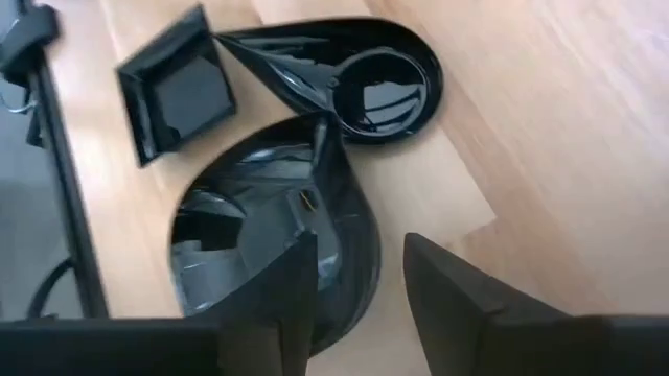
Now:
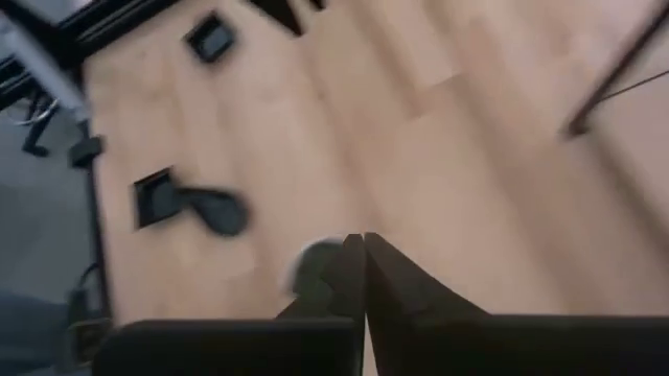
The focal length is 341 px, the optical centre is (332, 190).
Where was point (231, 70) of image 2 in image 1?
out of view
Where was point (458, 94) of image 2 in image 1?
out of view
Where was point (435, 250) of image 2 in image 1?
out of view
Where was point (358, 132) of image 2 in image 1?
out of view
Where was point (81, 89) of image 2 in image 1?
out of view
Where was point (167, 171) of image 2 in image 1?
[192, 25]
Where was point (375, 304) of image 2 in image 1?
on the gripper
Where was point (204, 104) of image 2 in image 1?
out of view
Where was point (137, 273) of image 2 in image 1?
[157, 270]
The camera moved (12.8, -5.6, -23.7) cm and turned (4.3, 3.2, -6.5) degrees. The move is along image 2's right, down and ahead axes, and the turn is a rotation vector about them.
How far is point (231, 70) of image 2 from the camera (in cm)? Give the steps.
Same point in image 1: out of view, so can't triangulate
Depth by eye ≈ 43.1 cm
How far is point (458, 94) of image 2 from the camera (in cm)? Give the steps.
Same point in image 1: out of view, so can't triangulate
Depth by eye ≈ 33.8 cm
